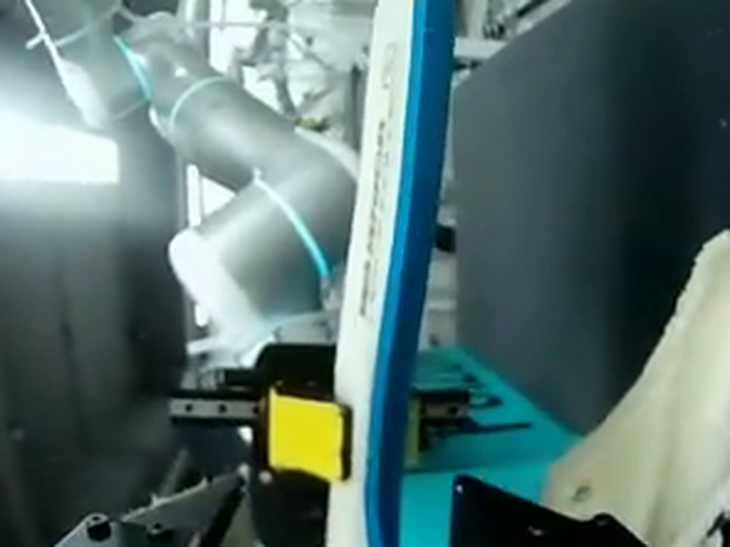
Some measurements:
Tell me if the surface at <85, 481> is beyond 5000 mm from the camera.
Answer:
No
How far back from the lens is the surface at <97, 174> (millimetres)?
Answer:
I'd estimate 2985 mm.
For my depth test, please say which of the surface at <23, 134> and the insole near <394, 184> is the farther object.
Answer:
I think the surface at <23, 134>.
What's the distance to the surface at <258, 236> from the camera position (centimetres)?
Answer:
That's 38.7 cm.
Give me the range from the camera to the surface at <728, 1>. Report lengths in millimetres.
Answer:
Looks like 182 mm.
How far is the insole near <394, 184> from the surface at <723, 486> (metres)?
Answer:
My estimate is 0.144 m.
